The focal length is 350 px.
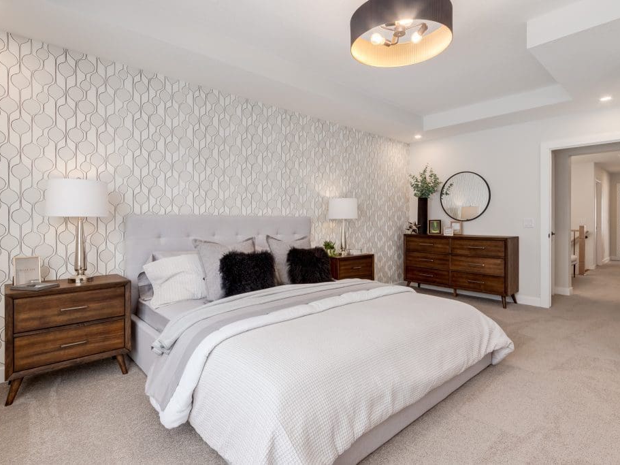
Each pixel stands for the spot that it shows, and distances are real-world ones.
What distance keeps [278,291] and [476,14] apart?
248cm

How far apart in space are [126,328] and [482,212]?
4.63 meters

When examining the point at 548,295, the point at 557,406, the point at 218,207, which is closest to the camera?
the point at 557,406

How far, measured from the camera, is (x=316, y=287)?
110 inches

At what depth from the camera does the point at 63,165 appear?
2.74m

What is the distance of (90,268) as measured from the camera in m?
2.87

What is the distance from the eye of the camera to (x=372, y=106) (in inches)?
169

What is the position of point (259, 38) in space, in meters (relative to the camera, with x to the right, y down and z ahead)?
(-0.42, -1.61, 2.95)

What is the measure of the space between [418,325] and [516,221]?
3.54 meters

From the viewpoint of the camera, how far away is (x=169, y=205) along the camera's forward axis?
325 cm

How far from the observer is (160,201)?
10.5ft

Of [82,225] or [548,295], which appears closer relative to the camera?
[82,225]

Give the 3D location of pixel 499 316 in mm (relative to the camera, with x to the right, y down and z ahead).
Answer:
(2214, 975, 4079)

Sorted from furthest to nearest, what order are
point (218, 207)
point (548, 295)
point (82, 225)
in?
point (548, 295) → point (218, 207) → point (82, 225)

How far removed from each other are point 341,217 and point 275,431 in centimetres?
322

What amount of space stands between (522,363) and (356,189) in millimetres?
2937

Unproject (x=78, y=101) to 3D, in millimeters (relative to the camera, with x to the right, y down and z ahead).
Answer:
(-1794, -1015, 2796)

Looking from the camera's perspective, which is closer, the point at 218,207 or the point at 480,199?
the point at 218,207

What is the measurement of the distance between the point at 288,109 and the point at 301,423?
139 inches

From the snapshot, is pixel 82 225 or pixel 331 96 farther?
pixel 331 96

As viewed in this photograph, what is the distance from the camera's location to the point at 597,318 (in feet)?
13.1

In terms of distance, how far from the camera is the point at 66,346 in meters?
2.39

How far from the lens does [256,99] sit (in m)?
3.79
